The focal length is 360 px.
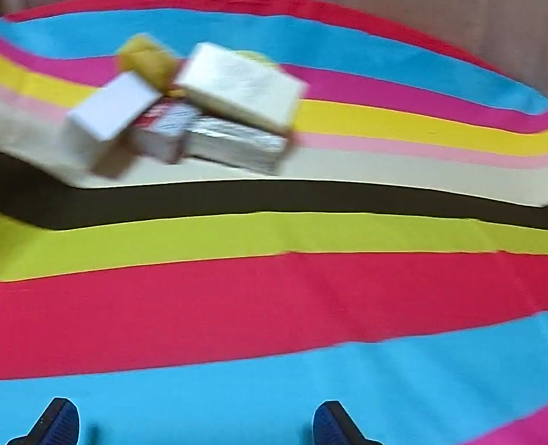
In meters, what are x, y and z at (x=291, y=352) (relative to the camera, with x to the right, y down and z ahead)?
(0.010, 0.060, 0.159)

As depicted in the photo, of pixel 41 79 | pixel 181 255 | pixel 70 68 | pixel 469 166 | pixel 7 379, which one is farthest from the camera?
pixel 469 166

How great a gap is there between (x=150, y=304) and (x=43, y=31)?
13.32 inches

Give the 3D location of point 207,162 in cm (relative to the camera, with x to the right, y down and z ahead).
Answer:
(-5.3, -5.1, 28.8)

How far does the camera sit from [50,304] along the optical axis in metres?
0.154

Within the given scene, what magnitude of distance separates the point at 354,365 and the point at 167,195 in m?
0.167

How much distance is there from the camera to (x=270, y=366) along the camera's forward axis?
151 millimetres

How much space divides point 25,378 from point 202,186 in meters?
0.179

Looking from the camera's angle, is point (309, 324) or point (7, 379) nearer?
point (7, 379)

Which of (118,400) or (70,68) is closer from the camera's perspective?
(118,400)

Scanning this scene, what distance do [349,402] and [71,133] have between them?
0.799 ft

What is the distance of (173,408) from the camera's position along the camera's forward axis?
0.126 metres

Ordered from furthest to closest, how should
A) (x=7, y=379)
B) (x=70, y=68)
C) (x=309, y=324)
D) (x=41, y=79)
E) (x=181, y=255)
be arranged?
(x=70, y=68), (x=41, y=79), (x=181, y=255), (x=309, y=324), (x=7, y=379)

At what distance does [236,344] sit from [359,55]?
1.264ft

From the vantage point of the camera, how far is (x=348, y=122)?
0.380 m

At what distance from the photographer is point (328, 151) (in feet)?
1.125

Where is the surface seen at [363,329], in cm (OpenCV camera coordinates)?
(4.9, 5.3, 17.7)

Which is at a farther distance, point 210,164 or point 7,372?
point 210,164

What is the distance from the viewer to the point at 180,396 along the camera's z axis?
5.16 inches

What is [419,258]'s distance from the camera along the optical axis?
0.773 feet

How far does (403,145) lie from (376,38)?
0.155 m

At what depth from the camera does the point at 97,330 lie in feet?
0.486

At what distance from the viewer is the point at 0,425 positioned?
9.8 centimetres
